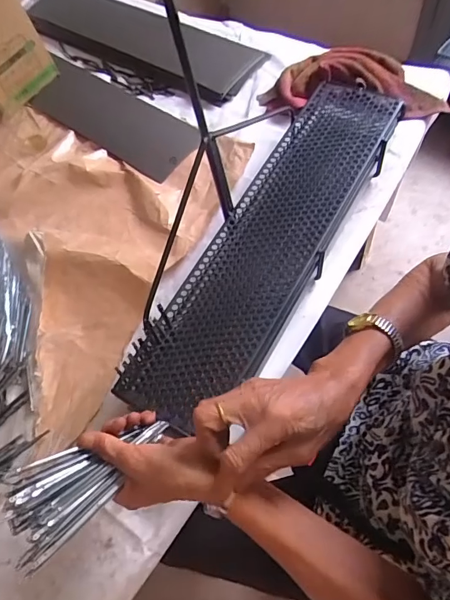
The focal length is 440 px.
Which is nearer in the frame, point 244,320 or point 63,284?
point 244,320

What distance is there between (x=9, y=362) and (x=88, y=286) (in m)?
0.17

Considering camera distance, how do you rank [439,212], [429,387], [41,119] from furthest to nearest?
[439,212] > [41,119] > [429,387]

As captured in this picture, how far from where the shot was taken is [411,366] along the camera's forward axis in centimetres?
59.0

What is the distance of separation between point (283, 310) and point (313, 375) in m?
0.20

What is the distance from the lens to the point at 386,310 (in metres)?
0.46

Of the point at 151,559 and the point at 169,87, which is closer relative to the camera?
the point at 151,559

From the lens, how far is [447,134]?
4.380 feet

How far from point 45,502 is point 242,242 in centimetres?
40.9

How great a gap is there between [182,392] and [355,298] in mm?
926

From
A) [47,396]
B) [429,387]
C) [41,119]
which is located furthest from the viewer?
[41,119]

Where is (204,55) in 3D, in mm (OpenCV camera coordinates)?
(-46, -567, 1022)

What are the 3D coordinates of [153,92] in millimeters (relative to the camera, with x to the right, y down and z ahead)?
(-159, -459, 974)

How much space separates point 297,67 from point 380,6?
0.23 metres

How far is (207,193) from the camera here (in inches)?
31.39

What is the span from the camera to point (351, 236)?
0.70 meters

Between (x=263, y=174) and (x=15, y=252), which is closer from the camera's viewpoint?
(x=263, y=174)

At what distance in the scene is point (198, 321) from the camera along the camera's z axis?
0.59 m

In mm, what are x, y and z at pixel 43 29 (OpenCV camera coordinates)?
(-432, -644, 1046)

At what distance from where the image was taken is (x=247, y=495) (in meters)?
0.37

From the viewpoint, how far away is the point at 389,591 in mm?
367

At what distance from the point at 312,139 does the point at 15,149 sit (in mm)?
637

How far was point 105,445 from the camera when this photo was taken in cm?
39.5
